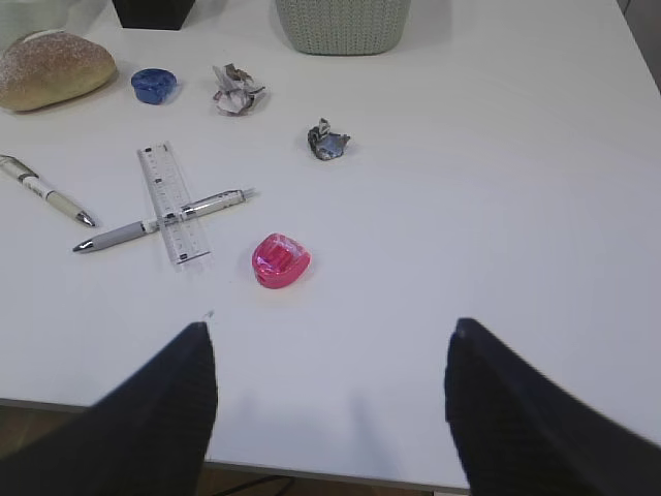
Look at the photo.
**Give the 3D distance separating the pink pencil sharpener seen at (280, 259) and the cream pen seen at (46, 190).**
Around 8.6 inches.

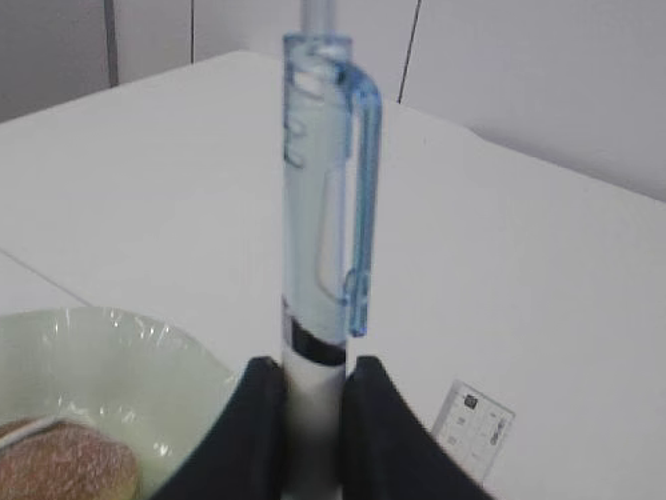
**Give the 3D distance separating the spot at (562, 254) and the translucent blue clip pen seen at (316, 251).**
Around 24.7 inches.

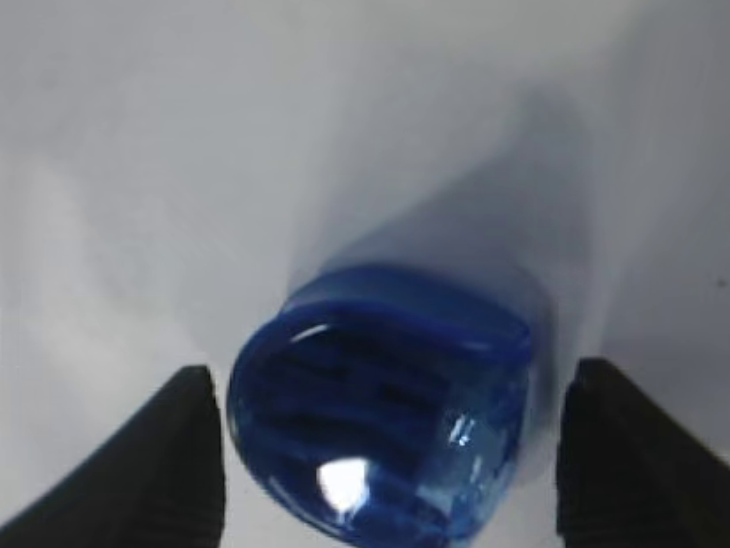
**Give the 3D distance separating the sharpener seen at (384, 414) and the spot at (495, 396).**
Around 0.6 inches.

